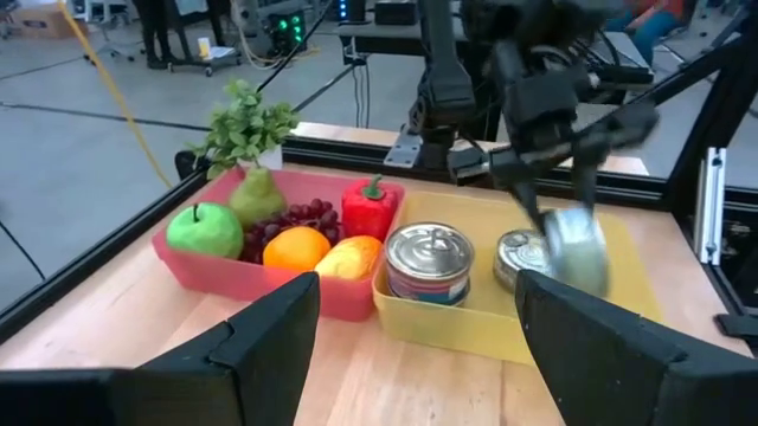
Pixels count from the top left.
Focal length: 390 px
1. how far between the can located at <575, 238> and the pull-tab lid located at <428, 247>
13.0 cm.
2. Does a 4 cm opening suffice to grasp the pull-tab lid located at <428, 247> across its width? True or false?
False.
